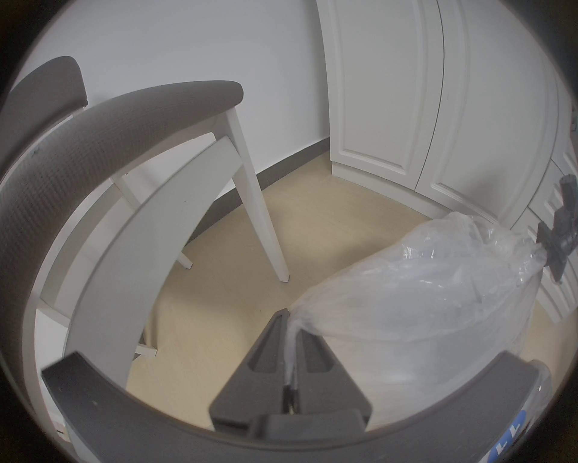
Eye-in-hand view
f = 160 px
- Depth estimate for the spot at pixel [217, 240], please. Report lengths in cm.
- About 58.6 cm.
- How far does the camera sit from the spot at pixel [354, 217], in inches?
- About 22.0 in.
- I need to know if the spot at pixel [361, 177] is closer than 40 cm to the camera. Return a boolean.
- False
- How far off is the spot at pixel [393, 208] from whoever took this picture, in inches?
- About 22.0 in.
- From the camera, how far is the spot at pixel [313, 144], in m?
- About 0.846 m.
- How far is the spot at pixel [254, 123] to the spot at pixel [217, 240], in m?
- About 0.499 m.
